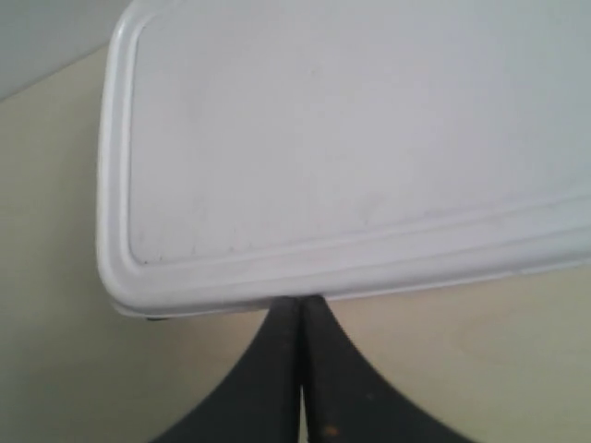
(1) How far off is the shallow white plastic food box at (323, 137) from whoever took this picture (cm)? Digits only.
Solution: 14.3
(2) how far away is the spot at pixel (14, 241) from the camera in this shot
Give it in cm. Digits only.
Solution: 32.9
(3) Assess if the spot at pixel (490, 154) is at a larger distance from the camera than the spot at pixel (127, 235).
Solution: no
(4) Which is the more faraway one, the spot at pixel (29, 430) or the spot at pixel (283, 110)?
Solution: spot at pixel (29, 430)
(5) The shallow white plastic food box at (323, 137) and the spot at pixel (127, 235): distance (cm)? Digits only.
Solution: 7.2
